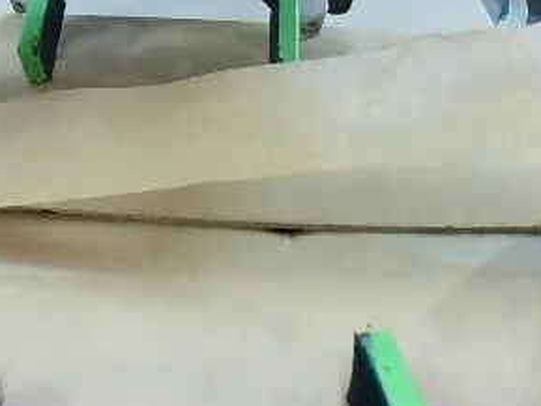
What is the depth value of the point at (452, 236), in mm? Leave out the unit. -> 208
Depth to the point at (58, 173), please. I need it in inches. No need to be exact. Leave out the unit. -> 7
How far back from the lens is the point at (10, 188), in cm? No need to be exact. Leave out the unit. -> 19
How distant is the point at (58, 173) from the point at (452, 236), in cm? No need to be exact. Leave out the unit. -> 12
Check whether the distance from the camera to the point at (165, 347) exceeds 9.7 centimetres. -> Yep.
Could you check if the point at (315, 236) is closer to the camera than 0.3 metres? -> Yep.
